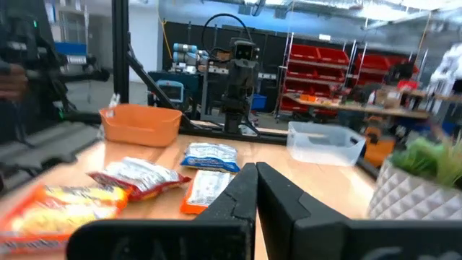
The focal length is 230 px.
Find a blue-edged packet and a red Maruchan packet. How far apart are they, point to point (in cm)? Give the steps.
Blue-edged packet: at (207, 156), depth ≈ 52.1 cm
Red Maruchan packet: at (133, 174), depth ≈ 39.8 cm
Offset in the image plane ≈ 11.5 cm
Depth offset = 52.1 - 39.8 = 12.3 cm
Straight-line distance = sqrt(offset in the image plane^2 + depth offset^2) = sqrt(11.5^2 + 12.3^2) = 16.8 cm
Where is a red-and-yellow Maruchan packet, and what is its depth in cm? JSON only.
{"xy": [211, 181], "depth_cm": 42.7}
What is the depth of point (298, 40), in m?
4.37
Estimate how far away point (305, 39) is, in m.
4.35
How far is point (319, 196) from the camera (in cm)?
47.7
